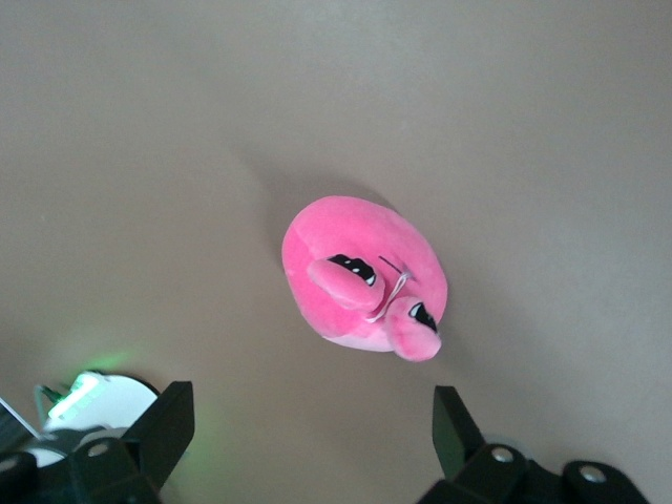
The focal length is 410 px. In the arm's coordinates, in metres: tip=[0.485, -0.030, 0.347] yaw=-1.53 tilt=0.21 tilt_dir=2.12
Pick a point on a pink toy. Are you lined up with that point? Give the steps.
Pink toy: at (364, 275)
Where the gripper would land: (361, 301)
Offset right in the image ≈ 0.000 m
Offset up in the image ≈ 0.014 m
Image right, in the arm's axes = (cos(yaw), sin(yaw)) = (cos(-1.53), sin(-1.53)) = (0.041, -0.999)
Image up, in the arm's axes = (-sin(yaw), cos(yaw)) = (0.999, 0.041)
Move = offset right × image right + offset up × image up = 0.000 × (0.041, -0.999) + 0.014 × (0.999, 0.041) = (0.014, 0.001) m
Goal = tip + move = (0.485, -0.030) + (0.014, 0.001) = (0.499, -0.029) m
Length of the move = √(0.014² + 0.001²) = 0.014 m
Lined up (within 0.02 m)? 0.014 < 0.02, so yes
